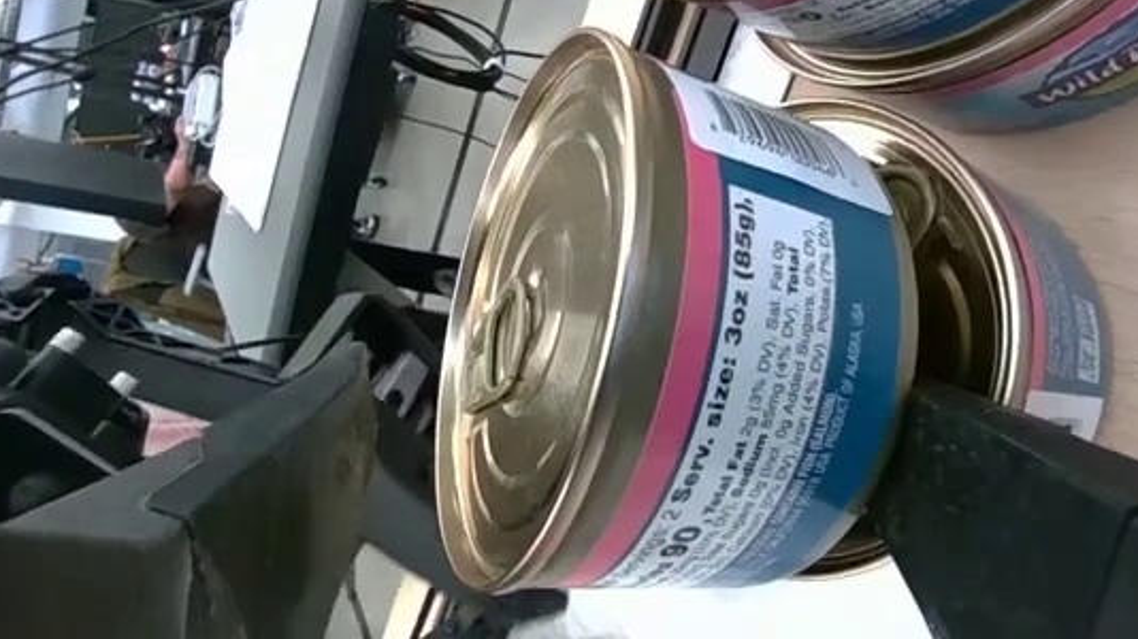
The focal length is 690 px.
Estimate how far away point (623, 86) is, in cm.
9.2
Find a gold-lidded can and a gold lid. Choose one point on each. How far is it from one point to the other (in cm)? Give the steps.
Gold-lidded can: at (680, 352), depth ≈ 8.1 cm
Gold lid: at (559, 226), depth ≈ 10.5 cm
Gap across the image ≈ 2.1 cm
Depth gap = 10.5 - 8.1 = 2.4 cm
Distance = sqrt(gap across the image^2 + depth gap^2) = sqrt(2.1^2 + 2.4^2) = 3.2 cm
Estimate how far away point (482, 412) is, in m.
0.119
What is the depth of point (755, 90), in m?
0.384
